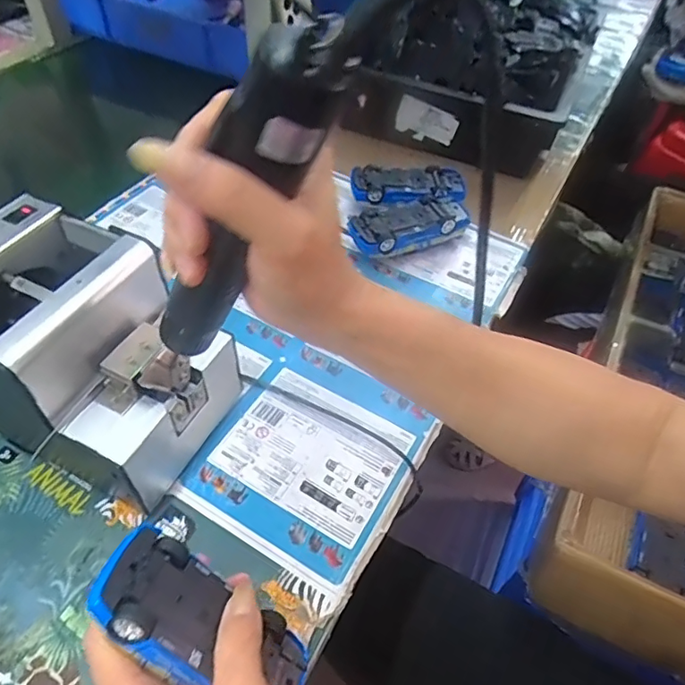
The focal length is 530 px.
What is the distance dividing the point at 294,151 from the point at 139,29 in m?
0.923

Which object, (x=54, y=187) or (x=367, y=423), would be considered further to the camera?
(x=54, y=187)

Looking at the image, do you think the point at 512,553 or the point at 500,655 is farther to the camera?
the point at 512,553

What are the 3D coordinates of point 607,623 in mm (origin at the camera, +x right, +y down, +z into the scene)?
(227, 241, 463)

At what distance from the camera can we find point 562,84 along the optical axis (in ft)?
2.657

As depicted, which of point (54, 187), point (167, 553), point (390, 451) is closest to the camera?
point (167, 553)

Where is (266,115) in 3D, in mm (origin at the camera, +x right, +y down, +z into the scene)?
(-29, -87, 203)

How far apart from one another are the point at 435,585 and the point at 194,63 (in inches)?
36.08

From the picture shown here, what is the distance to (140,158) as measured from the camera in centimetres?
19.9

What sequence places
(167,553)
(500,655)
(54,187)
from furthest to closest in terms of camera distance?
(54,187) > (500,655) > (167,553)

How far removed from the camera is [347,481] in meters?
0.417

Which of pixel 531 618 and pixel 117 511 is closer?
pixel 117 511

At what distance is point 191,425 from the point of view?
0.422 meters

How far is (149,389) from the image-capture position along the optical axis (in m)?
0.355

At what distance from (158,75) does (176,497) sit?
34.55 inches

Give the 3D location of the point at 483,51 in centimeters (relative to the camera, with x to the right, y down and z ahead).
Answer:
(17.6, -36.5, 66.5)

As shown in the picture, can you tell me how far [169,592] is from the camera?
11.01 inches

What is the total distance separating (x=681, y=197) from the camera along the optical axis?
29.50 inches

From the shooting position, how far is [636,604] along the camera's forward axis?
43.3cm

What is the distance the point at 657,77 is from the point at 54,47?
3.233 ft

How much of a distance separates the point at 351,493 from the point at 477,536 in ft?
2.649

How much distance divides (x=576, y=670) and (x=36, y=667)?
0.456 m

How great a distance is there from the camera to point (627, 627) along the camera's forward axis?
450 millimetres
